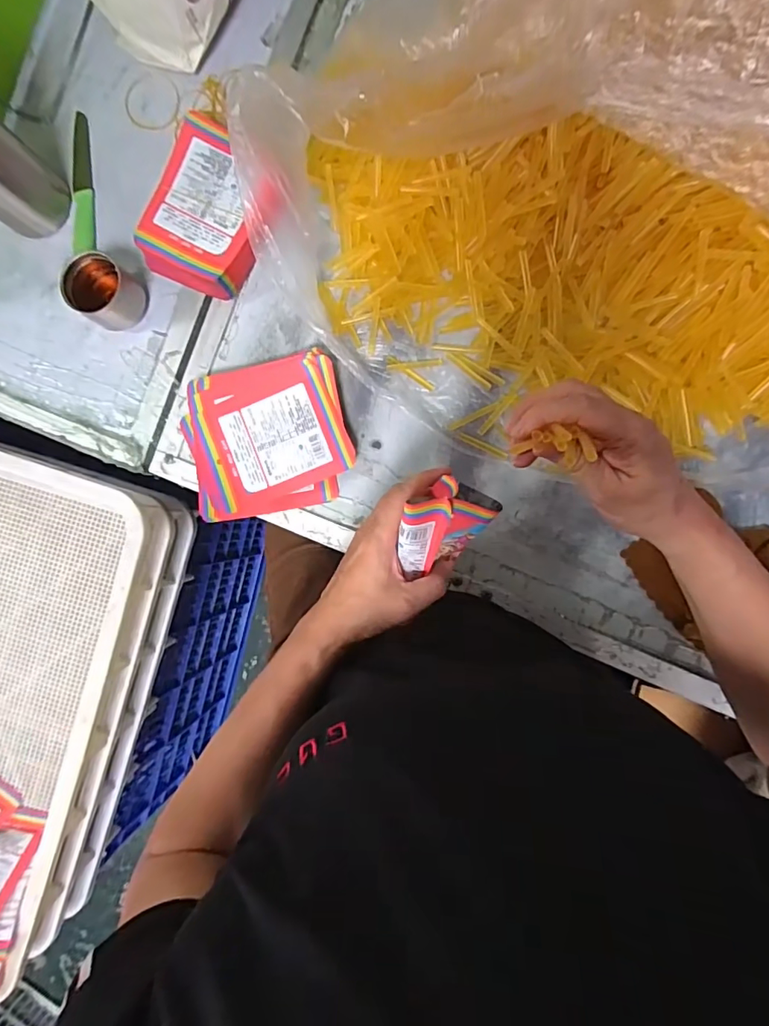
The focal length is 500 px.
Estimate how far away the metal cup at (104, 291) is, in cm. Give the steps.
Endpoints: (67, 265), (141, 321)
True size: about 9.5 cm
Size in the image = sqrt((141 - 67)^2 + (321 - 265)^2) = 93 px
Distance from the camera = focal length * true size / size in the image = 500 * 9.5 / 93 = 51.1 cm
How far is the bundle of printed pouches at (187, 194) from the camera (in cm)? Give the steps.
Endpoints: (193, 110), (194, 291)
True size: about 18.5 cm
Size in the image = sqrt((194 - 193)^2 + (291 - 110)^2) = 181 px
Distance from the camera = focal length * true size / size in the image = 500 * 18.5 / 181 = 51.1 cm
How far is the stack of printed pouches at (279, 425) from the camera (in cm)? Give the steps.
Endpoints: (191, 454), (344, 417)
True size: about 16.1 cm
Size in the image = sqrt((344 - 191)^2 + (454 - 417)^2) = 157 px
Distance from the camera = focal length * true size / size in the image = 500 * 16.1 / 157 = 51.3 cm
